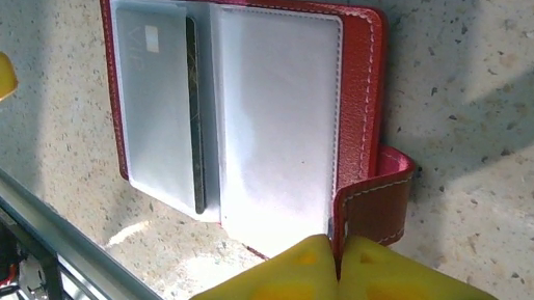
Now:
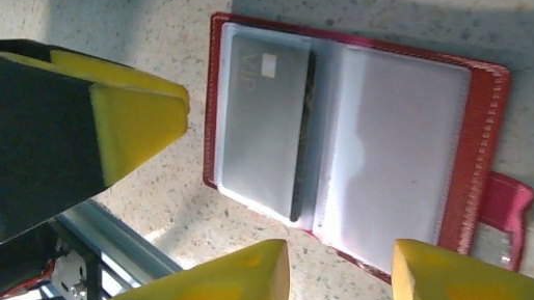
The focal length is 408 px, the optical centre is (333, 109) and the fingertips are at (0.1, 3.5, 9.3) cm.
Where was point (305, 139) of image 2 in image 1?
[197, 120]
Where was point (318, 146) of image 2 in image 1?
[212, 127]
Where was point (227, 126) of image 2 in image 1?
[126, 112]
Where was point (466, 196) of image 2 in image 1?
[356, 175]
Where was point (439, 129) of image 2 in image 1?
[320, 95]
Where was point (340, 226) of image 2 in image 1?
[242, 217]
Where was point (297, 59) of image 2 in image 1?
[176, 28]
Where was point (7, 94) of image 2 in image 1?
out of view
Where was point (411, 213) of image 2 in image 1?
[305, 198]
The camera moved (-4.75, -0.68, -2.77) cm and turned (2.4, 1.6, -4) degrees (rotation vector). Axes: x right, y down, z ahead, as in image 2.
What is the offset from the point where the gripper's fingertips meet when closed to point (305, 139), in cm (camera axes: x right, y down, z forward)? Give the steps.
Match in image 1: (197, 120)
Lens distortion: small
Corrected for the turn = (197, 120) rotated by (-2.4, -1.6, 4) degrees = (183, 127)
Disparity in x = 183 - 305 = -122 px
Pixels from centre = 183 - 333 = -150 px
Depth = (focal length · move right - pixels from centre · move ahead) / disparity = (408 · (-4.75) - (-150) · (-2.77)) / (-122) = (-1938 - 415.5) / (-122) = -2353.5 / (-122) = 19.3 cm
Right of the camera = (x - centre x) · depth / focal length = (305 - 333) · 19.3 / 408 = -1.3 cm
Down from the camera = (y - centre y) · depth / focal length = (139 - 109) · 19.3 / 408 = 1.4 cm
Offset = (right, down, depth) - fingertips = (-1.3, 1.4, 19.3) - (0.1, 3.5, 9.3) = (-1.4, -2.1, 10.0) cm
Between the fingers? no
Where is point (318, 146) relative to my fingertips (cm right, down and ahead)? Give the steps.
Match in image 1: (212, 127)
Lens distortion: small
Corrected for the turn = (212, 127) rotated by (-2.4, -1.6, 4) degrees = (198, 135)
Disparity in x = 198 - 318 = -120 px
Pixels from centre = 198 - 333 = -135 px
Depth = (focal length · move right - pixels from centre · move ahead) / disparity = (408 · (-4.75) - (-135) · (-2.77)) / (-120) = (-1938 - 373.95) / (-120) = -2311.95 / (-120) = 19.3 cm
Right of the camera = (x - centre x) · depth / focal length = (318 - 333) · 19.3 / 408 = -0.7 cm
Down from the camera = (y - centre y) · depth / focal length = (146 - 109) · 19.3 / 408 = 1.8 cm
Offset = (right, down, depth) - fingertips = (-0.7, 1.8, 19.3) - (0.1, 3.5, 9.3) = (-0.8, -1.7, 10.0) cm
Between the fingers? no
